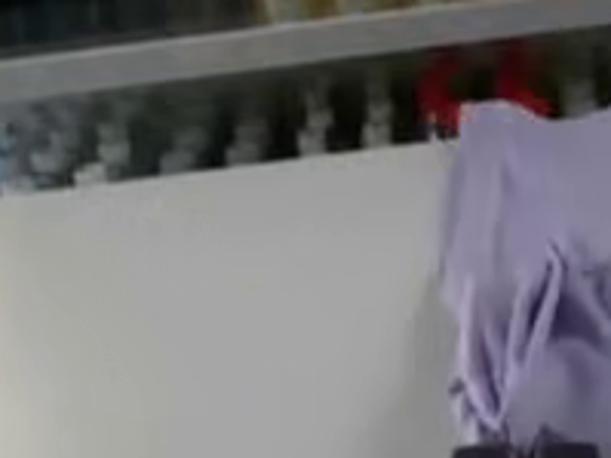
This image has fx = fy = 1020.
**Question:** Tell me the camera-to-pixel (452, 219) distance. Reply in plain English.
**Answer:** Approximately 0.387 metres.

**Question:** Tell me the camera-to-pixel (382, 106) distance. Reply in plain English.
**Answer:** Approximately 1.146 metres.

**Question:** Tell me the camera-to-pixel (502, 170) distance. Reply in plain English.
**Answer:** Approximately 0.409 metres.

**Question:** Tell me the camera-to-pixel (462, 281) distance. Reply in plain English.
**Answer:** Approximately 0.339 metres.

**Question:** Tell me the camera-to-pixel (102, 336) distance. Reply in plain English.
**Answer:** Approximately 0.370 metres.

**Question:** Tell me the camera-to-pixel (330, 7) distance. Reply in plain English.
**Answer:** Approximately 0.989 metres.

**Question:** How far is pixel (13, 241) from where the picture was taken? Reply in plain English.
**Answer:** Close to 0.456 metres.

